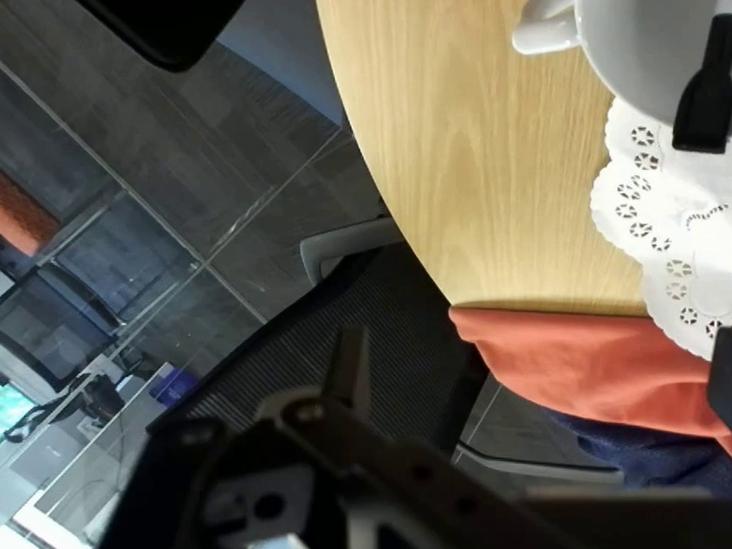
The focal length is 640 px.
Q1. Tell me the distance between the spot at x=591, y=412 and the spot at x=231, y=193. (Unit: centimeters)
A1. roughly 203 centimeters

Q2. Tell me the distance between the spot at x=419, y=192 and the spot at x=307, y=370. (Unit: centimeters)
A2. roughly 54 centimeters

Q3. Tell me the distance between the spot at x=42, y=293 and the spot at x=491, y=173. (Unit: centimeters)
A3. roughly 289 centimeters

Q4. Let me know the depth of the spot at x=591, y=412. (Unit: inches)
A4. It's roughly 21 inches from the lens.

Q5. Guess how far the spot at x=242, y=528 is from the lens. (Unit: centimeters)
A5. Roughly 11 centimeters from the viewpoint.

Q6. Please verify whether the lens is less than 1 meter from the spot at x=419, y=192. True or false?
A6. true

